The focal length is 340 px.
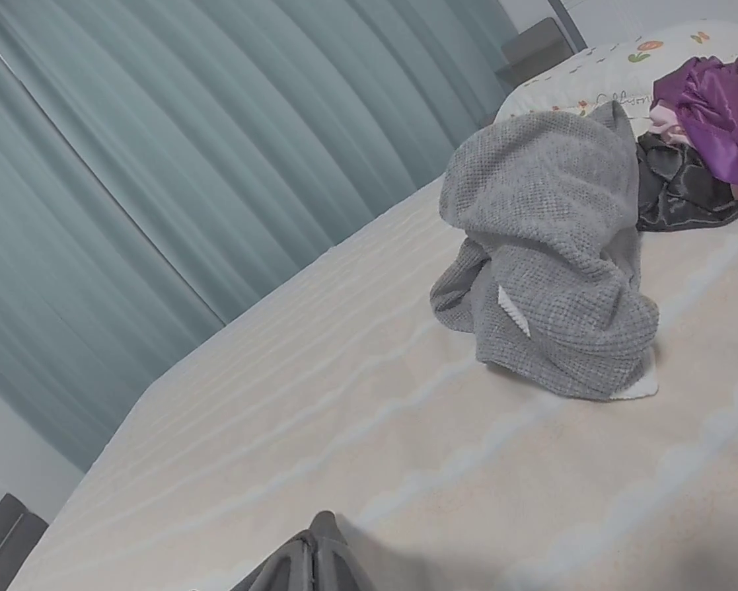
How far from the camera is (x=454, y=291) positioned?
12.65 inches

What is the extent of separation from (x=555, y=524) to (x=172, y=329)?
1602mm

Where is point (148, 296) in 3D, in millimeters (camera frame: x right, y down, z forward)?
(-970, -31, 1336)

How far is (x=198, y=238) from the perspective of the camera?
1.30m

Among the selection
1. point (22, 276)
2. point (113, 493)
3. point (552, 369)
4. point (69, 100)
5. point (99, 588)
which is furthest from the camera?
point (22, 276)

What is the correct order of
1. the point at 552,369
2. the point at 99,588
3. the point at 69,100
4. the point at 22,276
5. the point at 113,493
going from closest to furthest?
the point at 552,369
the point at 99,588
the point at 113,493
the point at 69,100
the point at 22,276

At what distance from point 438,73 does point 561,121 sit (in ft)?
4.15

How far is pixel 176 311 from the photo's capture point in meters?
1.37

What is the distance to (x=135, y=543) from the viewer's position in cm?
26.1

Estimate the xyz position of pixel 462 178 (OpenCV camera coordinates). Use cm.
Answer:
(7.0, -8.7, 25.7)

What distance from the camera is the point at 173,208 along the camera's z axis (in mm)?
1251

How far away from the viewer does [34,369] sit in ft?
4.42

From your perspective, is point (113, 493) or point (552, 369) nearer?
point (552, 369)

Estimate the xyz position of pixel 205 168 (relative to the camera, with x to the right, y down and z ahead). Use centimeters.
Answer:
(-61.1, -51.9, 123.0)

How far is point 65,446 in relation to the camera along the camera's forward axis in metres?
1.55

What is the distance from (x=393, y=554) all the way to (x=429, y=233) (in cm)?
50.7

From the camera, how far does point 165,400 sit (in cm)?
76.4

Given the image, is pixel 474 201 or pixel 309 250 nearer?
pixel 474 201

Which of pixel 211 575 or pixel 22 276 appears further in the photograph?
pixel 22 276

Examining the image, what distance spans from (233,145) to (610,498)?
1425mm

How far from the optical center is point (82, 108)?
3.463 ft

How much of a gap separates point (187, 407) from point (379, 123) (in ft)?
3.90

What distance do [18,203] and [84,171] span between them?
417 millimetres
